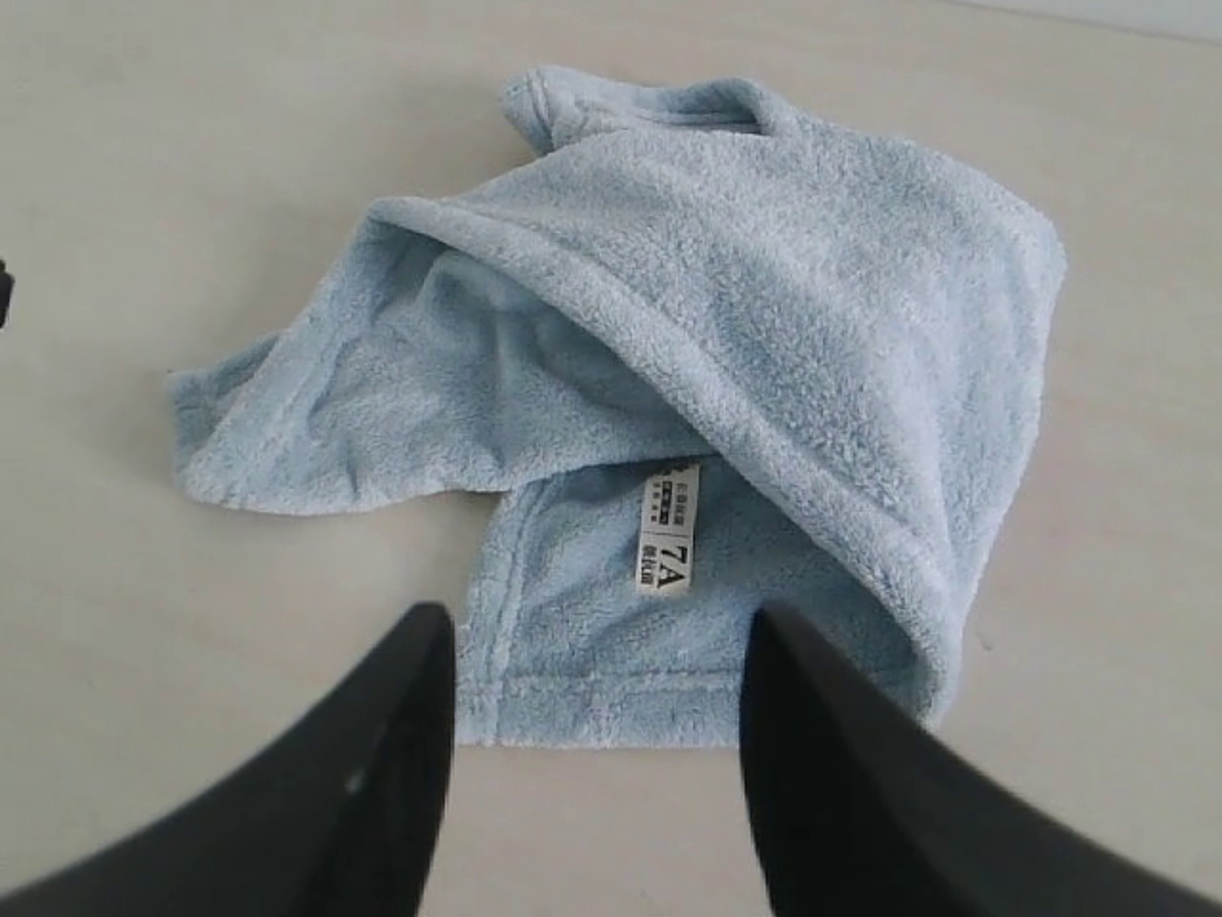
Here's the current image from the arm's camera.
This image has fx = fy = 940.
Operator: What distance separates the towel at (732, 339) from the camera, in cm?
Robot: 34.0 cm
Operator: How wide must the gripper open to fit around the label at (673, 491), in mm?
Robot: 21 mm
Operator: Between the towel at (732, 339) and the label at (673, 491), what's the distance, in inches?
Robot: 2.5 in
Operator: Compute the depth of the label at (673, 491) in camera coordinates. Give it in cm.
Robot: 36.3 cm
